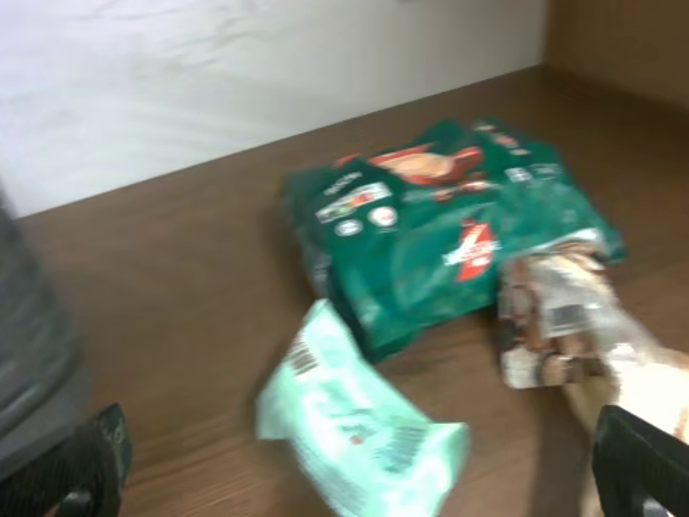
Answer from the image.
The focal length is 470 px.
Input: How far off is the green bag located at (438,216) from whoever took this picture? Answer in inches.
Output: 12.1
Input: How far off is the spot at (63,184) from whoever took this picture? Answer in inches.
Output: 22.1
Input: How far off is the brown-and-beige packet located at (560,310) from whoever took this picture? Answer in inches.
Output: 10.5
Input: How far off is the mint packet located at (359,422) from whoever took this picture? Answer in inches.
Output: 9.3
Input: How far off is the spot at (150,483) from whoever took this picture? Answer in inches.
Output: 10.5
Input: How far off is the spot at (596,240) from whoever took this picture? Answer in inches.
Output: 12.1
